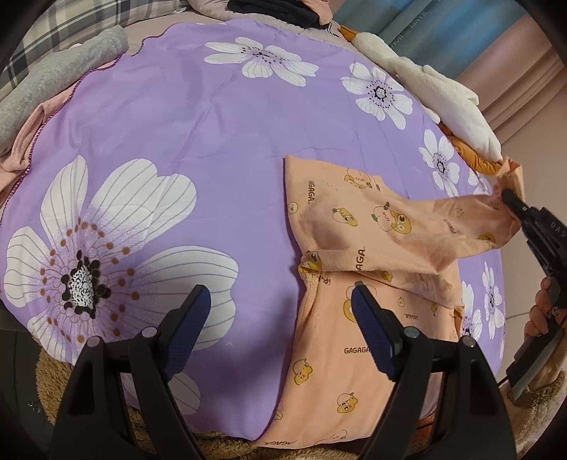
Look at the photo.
Which sits in front relative to the camera, the surface at x=468, y=265 or the surface at x=275, y=198?
[1] the surface at x=275, y=198 [2] the surface at x=468, y=265
=> [1]
Which sits in front relative to the camera, the surface at x=346, y=160 or the surface at x=179, y=196?
[1] the surface at x=346, y=160 [2] the surface at x=179, y=196
=> [2]
Which sits in front relative to the camera, the surface at x=276, y=68 or the surface at x=331, y=295?
[1] the surface at x=331, y=295 [2] the surface at x=276, y=68
=> [1]
what is distance of the surface at x=307, y=279 to the camera
[1] 0.174 m [2] 0.294 m
=> [1]
